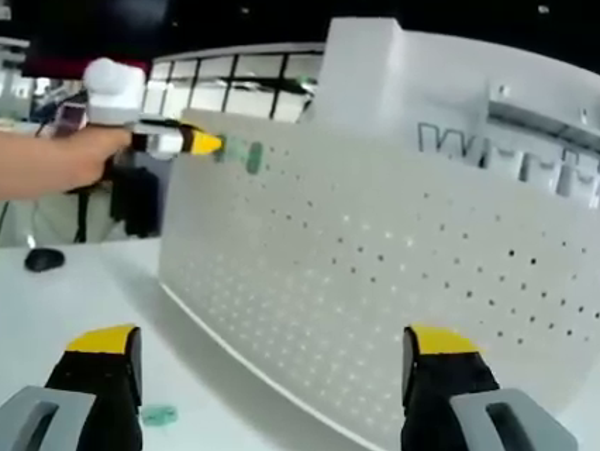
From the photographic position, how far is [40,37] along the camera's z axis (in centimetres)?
54.8

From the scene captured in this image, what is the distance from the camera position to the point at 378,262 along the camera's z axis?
12.24 inches

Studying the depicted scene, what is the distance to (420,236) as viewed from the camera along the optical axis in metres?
0.282

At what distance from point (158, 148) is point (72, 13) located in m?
0.795

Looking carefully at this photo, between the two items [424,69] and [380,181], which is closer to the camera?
[380,181]

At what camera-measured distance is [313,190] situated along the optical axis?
35.0cm

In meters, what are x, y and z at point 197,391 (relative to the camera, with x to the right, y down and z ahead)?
(-0.135, 0.238, 0.356)

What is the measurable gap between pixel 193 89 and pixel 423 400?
17.989 feet

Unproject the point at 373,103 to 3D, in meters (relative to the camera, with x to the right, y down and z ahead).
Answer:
(0.699, -1.096, 2.519)

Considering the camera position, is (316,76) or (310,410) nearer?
(310,410)

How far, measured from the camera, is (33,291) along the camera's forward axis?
376mm

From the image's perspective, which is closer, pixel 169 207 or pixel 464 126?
pixel 169 207

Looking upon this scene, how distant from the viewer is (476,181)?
24.5cm

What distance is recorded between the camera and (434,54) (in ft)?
7.633

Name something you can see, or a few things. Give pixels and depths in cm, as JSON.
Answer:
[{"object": "plate", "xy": [379, 279], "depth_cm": 31.1}, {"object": "green hook", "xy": [254, 155], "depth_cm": 40.0}, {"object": "white table", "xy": [55, 307], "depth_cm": 37.5}, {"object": "dark mouse", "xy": [41, 260], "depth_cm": 44.0}]

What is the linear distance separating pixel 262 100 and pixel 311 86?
34.16 inches

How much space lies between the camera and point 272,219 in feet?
1.279

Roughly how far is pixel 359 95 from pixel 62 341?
281.6 cm
